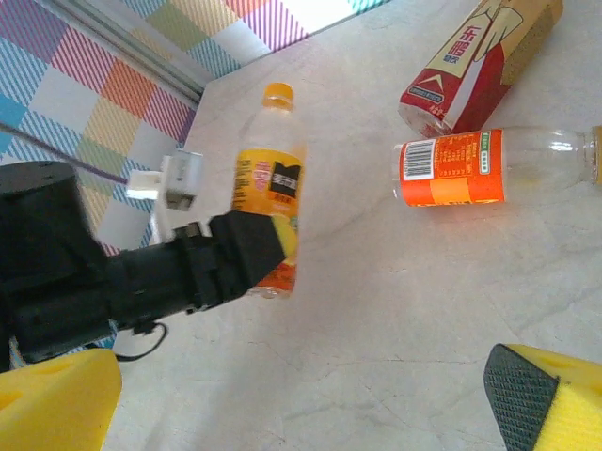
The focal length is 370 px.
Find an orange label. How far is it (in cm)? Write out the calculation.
Location: (446, 169)
Endpoints: (399, 171), (502, 165)
Span in pixels = √((502 - 399)² + (171 - 165)²) = 103 px
Real span ≈ 7.5 cm
Depth = focal length · real span / span in pixels = 370 · 7.5 / 103 = 26.9 cm
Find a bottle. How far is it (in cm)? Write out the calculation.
Location: (268, 178)
Endpoints: (234, 187), (300, 192)
Span in pixels = √((300 - 234)² + (192 - 187)²) = 66 px
Real span ≈ 5.6 cm
Depth = focal length · real span / span in pixels = 370 · 5.6 / 66 = 31.4 cm
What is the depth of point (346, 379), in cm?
34.2
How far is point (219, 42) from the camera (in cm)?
66.8
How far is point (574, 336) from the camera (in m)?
0.25
